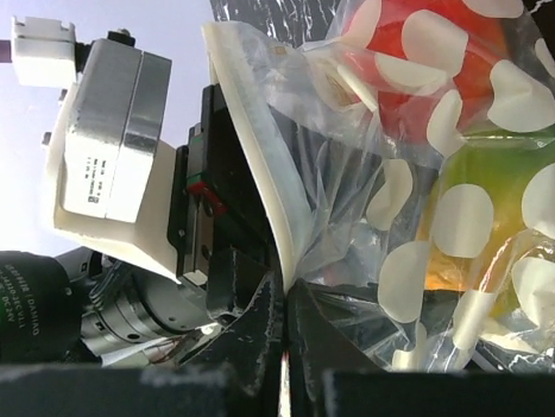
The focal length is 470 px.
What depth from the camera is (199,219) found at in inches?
7.12

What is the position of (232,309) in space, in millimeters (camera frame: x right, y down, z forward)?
(-16, 36, 166)

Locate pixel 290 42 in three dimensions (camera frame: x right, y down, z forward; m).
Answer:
(0.013, -0.158, 0.447)

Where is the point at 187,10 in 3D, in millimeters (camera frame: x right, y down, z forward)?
(-136, -299, 712)

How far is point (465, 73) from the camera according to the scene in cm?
17.5

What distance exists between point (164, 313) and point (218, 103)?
0.308ft

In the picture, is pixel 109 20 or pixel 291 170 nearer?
pixel 291 170

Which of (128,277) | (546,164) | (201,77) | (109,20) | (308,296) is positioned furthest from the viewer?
(201,77)

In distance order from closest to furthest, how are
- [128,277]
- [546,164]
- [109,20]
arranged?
[546,164] < [128,277] < [109,20]

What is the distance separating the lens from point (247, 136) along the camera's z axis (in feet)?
0.46

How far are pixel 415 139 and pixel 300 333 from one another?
0.336 ft

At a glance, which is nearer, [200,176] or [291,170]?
[291,170]

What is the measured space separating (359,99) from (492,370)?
0.826 feet

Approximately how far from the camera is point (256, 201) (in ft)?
0.67

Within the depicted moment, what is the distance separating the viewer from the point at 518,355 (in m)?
0.29

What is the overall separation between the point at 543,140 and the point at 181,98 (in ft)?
2.19

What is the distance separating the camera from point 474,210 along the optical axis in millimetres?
175

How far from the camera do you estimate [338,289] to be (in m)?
0.17

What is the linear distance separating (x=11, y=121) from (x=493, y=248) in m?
0.71

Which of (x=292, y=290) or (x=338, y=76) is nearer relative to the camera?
(x=292, y=290)

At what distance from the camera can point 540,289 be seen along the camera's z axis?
17.5 centimetres

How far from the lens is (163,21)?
706 millimetres
